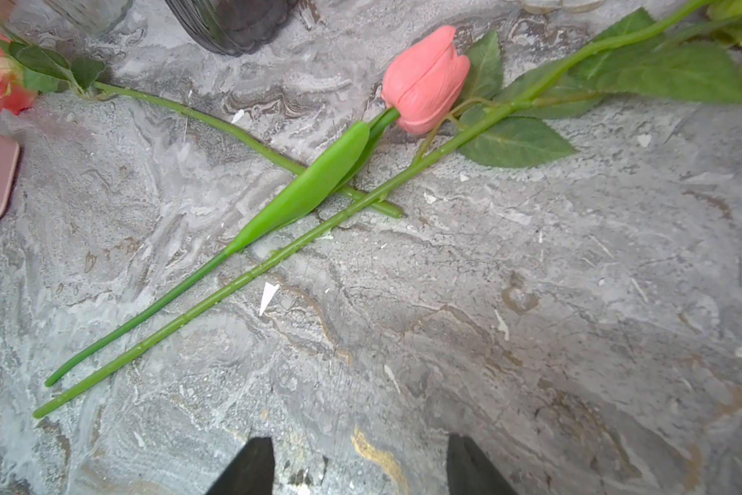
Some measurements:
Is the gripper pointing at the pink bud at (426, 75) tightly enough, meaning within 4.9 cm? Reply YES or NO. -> NO.
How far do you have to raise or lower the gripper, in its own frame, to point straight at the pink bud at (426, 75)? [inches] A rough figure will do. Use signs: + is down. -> -4
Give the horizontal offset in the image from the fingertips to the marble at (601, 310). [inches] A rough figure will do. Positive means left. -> -4
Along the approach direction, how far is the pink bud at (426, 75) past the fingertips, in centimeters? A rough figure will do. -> 12
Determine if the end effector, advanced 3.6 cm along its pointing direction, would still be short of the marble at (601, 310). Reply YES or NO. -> YES.
